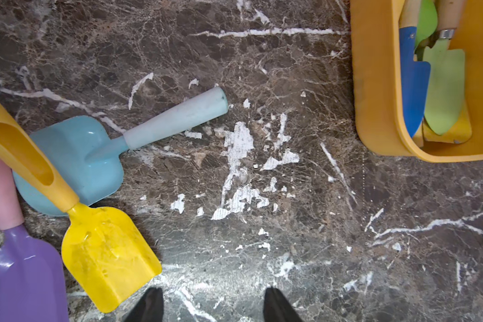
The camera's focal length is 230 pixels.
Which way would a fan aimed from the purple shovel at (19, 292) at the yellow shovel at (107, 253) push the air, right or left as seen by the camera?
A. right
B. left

A. right

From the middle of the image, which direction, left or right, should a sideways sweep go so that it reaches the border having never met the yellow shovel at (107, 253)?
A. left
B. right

B. right

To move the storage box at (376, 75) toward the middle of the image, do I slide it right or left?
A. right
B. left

B. left

